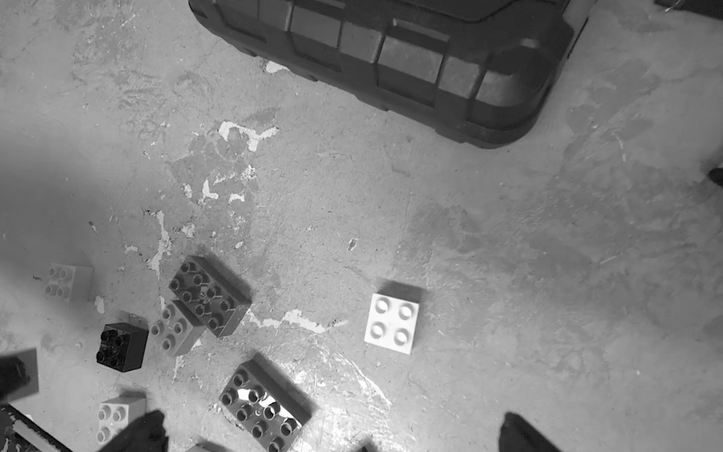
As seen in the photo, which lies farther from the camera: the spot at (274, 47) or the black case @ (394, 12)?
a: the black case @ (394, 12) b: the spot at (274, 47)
b
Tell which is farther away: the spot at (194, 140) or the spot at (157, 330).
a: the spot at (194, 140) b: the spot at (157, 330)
a
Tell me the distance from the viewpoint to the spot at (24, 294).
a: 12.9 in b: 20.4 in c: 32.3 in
a
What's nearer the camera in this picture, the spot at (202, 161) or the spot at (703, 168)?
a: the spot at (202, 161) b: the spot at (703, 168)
b
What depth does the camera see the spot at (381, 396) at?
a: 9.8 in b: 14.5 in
a
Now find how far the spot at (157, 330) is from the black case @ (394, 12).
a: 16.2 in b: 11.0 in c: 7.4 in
b
